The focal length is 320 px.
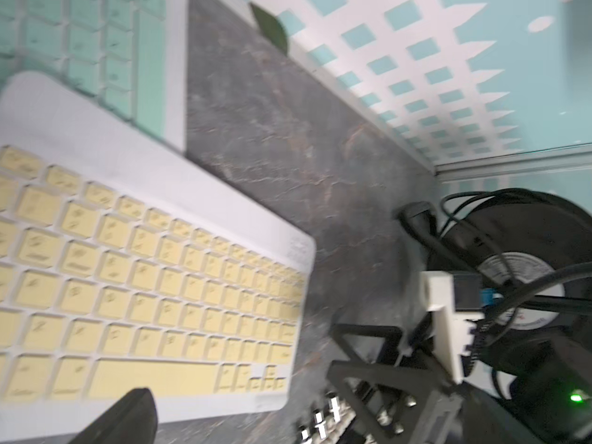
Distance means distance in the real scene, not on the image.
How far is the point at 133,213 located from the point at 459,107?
0.48 meters

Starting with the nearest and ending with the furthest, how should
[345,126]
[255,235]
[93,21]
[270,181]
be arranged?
[93,21] → [255,235] → [270,181] → [345,126]

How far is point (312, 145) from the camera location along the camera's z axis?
33.9cm

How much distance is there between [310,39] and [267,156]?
154 mm

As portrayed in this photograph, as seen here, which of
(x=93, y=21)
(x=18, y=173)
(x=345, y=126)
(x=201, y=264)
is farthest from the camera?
(x=345, y=126)

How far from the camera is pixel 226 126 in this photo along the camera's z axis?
0.25 m

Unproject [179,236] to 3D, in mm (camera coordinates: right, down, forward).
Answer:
(-77, 9, 212)

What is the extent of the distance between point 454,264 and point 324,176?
0.23 meters

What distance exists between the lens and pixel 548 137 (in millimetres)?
555

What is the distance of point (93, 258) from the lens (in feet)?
0.58

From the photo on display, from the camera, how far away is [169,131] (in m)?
0.21

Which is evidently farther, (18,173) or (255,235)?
(255,235)

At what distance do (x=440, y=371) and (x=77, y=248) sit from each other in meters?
0.28

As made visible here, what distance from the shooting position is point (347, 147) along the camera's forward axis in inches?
15.52

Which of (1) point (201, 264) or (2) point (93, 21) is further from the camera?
(1) point (201, 264)

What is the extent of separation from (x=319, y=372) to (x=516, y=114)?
468 millimetres

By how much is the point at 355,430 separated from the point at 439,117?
44.4 centimetres

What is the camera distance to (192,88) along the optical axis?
0.23 metres

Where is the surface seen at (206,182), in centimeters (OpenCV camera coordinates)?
(-6.3, -2.6, 22.8)

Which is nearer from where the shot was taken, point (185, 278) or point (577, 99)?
point (185, 278)

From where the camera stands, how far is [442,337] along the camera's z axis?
281mm

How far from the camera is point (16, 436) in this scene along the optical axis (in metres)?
0.15

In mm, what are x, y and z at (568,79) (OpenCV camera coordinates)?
(347, -171, 397)
